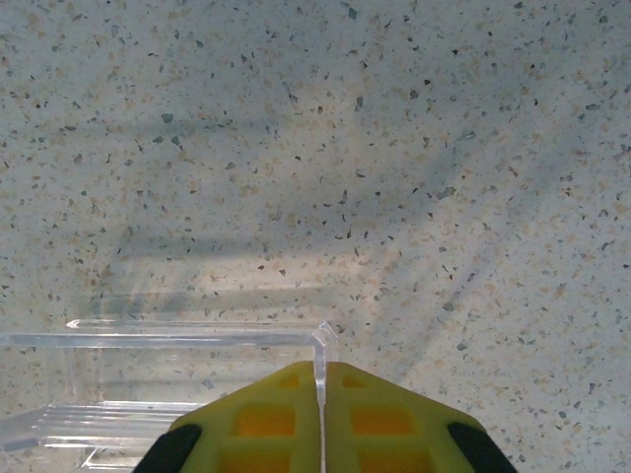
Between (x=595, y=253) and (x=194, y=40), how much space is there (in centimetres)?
17.2

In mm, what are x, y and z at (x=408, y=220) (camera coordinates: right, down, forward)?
(35, -8, 147)

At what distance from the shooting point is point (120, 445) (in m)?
0.158

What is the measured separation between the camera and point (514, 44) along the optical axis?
0.456 ft

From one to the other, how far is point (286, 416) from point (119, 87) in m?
0.134

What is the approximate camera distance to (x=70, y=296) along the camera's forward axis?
15.3 cm

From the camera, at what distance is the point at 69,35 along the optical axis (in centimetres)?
14.1

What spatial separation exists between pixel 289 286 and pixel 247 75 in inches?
3.17

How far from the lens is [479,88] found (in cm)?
14.1

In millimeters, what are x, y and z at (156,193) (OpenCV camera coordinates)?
(-62, -18, 147)

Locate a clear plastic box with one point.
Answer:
(177,394)

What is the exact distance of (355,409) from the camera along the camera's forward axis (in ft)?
0.228

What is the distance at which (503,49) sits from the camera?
13.9 cm

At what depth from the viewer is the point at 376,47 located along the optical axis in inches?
5.52

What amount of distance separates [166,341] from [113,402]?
0.035m
